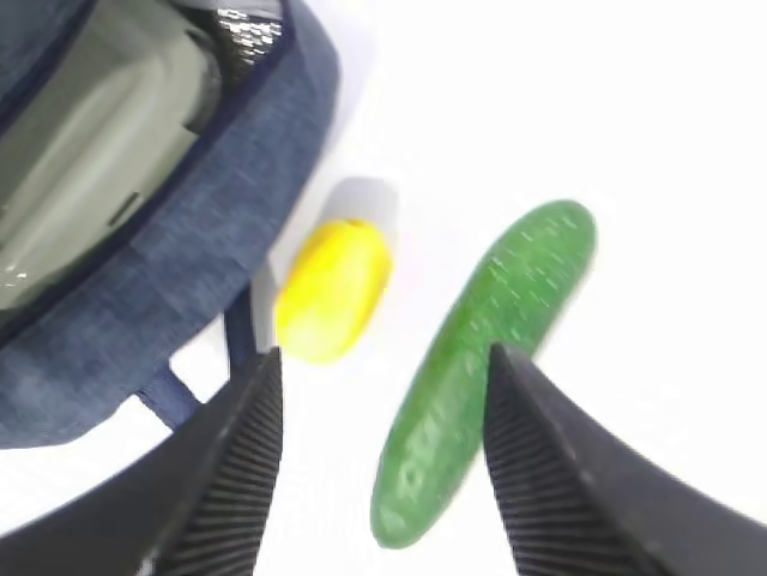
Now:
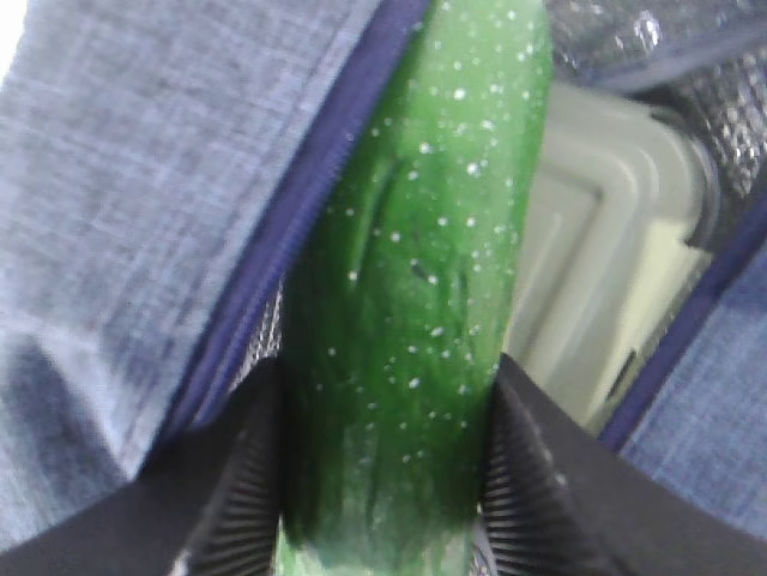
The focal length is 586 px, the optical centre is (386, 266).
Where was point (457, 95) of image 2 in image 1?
out of view
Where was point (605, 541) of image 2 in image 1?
on the gripper
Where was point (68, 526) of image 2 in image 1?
on the gripper
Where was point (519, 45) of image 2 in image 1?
out of view
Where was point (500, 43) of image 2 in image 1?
out of view
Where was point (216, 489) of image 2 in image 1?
on the gripper
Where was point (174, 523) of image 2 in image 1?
on the gripper
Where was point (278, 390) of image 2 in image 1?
on the gripper
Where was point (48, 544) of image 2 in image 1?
on the gripper
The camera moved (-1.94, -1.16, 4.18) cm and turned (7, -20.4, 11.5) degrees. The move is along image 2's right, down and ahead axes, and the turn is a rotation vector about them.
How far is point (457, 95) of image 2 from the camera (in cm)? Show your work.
Match in image 1: out of view, so can't triangulate
Depth by eye ≈ 8.7 cm
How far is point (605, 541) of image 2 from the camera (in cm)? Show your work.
Match in image 1: it moves with the camera, so can't triangulate
Depth by eye ≈ 6.0 cm
